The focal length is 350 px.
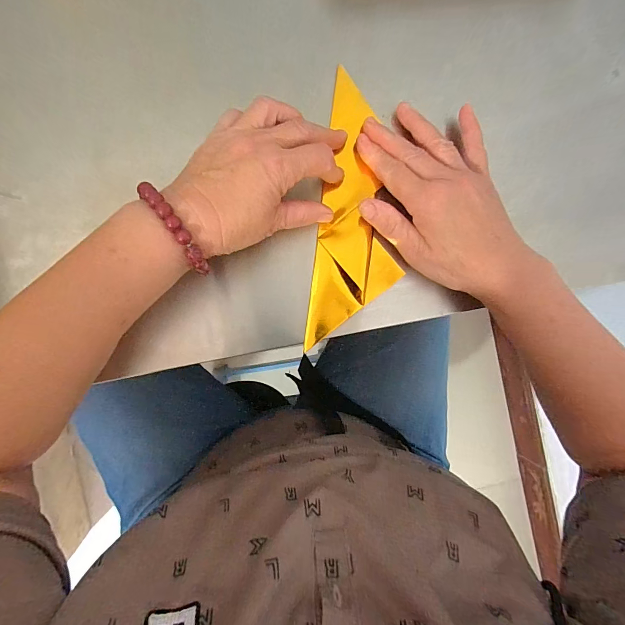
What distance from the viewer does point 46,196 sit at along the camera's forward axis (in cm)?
27.5

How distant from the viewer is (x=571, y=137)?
33.0cm

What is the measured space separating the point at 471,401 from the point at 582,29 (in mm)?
954

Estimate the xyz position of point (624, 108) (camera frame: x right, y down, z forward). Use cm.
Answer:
(28.6, -18.8, 32.8)

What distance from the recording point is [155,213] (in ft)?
0.707

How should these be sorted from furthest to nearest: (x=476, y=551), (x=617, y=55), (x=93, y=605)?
1. (x=617, y=55)
2. (x=476, y=551)
3. (x=93, y=605)

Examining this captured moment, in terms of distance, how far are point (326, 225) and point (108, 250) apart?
0.166m

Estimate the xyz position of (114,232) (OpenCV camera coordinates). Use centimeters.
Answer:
(-12.3, -5.0, 21.4)

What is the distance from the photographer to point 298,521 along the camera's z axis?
0.228m

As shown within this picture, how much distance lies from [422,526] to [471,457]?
38.58 inches

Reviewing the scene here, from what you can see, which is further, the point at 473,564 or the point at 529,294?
the point at 529,294

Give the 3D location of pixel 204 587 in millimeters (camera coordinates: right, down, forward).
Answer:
(-64, 162, 207)

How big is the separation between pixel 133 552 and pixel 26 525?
6.2 cm

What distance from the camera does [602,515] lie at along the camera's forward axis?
24.8cm

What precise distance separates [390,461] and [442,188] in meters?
0.219

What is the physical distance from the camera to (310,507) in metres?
0.237

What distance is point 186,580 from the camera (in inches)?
8.30

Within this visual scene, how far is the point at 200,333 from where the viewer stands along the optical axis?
420 mm

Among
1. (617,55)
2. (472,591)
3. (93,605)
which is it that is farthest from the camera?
(617,55)

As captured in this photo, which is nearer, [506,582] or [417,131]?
[506,582]

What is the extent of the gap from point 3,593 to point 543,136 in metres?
0.497

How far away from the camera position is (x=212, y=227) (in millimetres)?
227
